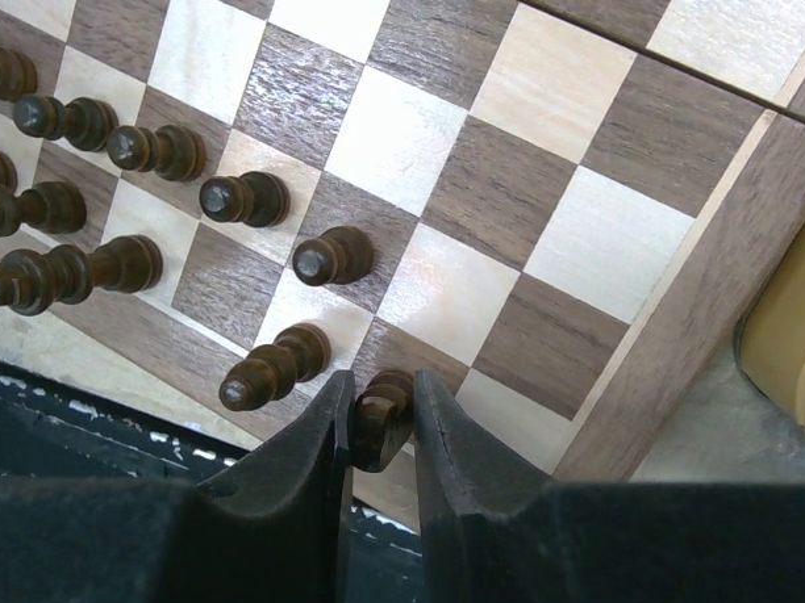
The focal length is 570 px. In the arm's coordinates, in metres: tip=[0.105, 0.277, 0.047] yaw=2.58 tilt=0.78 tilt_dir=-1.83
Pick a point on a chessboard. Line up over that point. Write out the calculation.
Chessboard: at (579, 196)
Where the gripper would land: (384, 382)
Gap right in the picture ≈ 0.047 m
Gap up in the picture ≈ 0.047 m
Picture right, in the arm's axes = (cos(yaw), sin(yaw)) = (cos(2.58), sin(2.58)) = (-0.846, 0.533)
Picture up, in the arm's axes = (-sin(yaw), cos(yaw)) = (-0.533, -0.846)
Move = gap right × picture right + gap up × picture up = 0.047 × (-0.846, 0.533) + 0.047 × (-0.533, -0.846) = (-0.065, -0.015) m
Goal = tip + move = (0.105, 0.277) + (-0.065, -0.015) = (0.040, 0.262) m
Distance to move = √((-0.065)² + (-0.015)²) = 0.067 m
Lined up before moving (within 0.02 m)? 0.067 ≥ 0.02, so no
